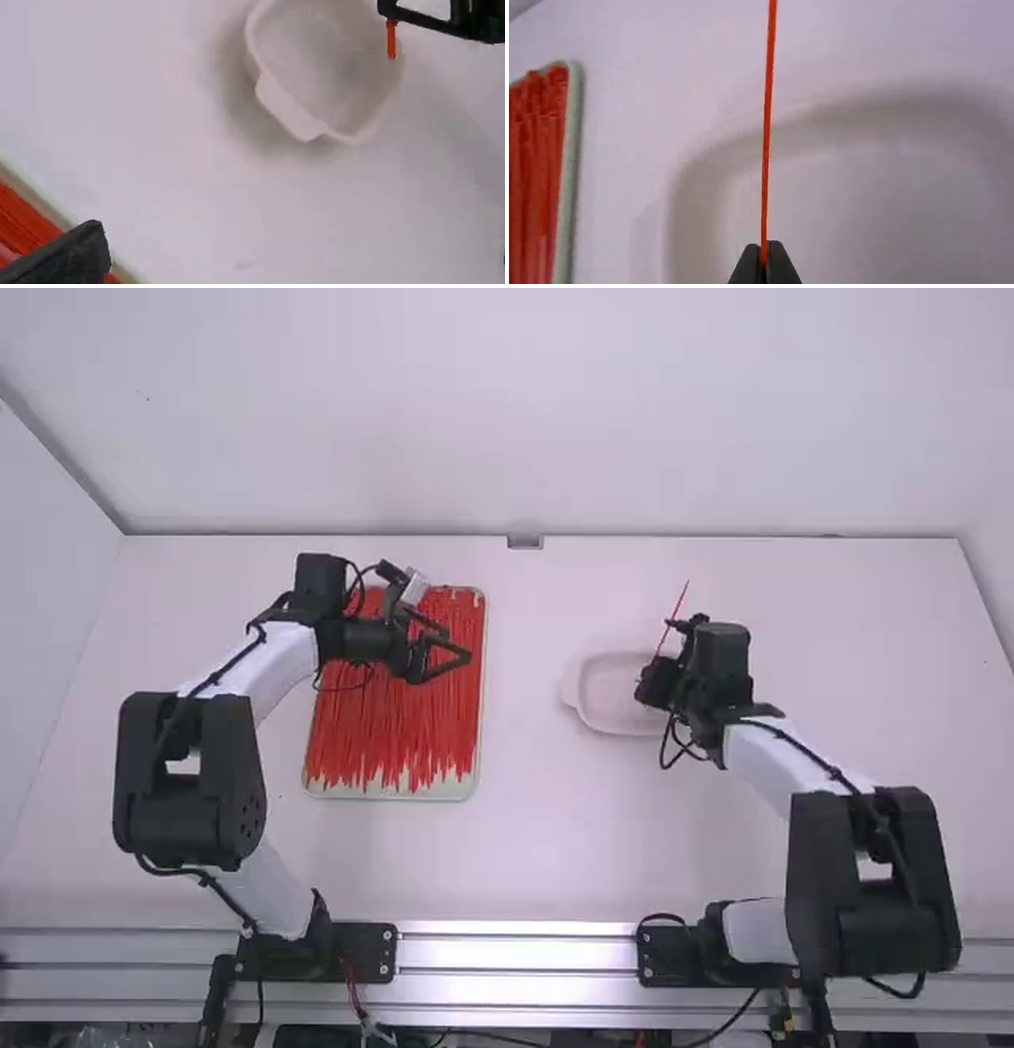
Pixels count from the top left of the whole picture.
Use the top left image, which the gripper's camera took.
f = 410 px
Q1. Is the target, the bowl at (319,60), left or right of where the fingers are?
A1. right

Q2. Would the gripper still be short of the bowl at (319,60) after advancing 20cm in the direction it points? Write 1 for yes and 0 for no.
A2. 1

